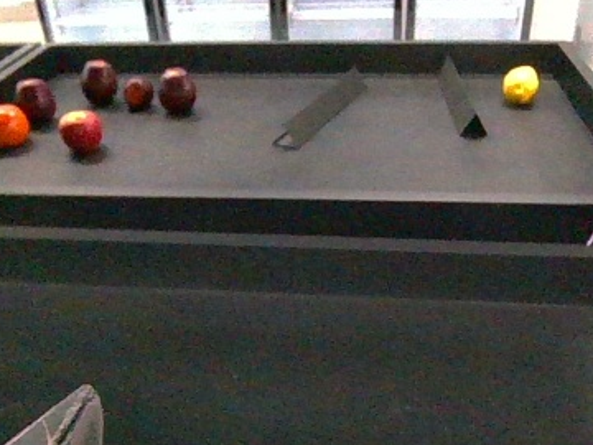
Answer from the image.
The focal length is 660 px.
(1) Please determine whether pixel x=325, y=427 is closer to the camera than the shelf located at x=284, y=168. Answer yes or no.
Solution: yes
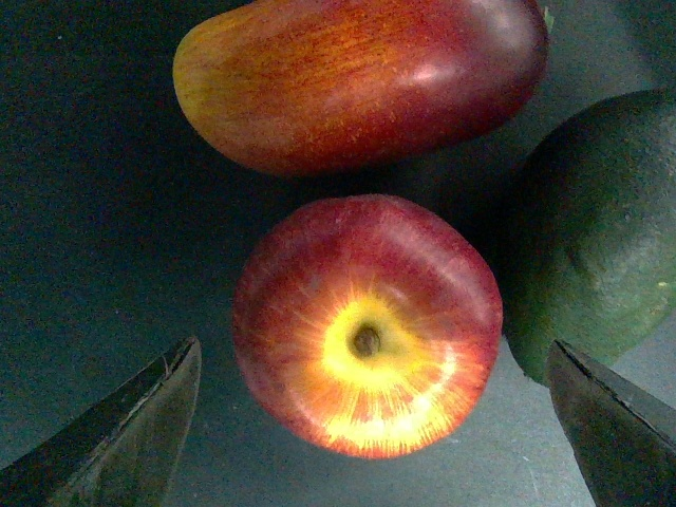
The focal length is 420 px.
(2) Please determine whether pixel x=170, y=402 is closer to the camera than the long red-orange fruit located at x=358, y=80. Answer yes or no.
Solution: yes
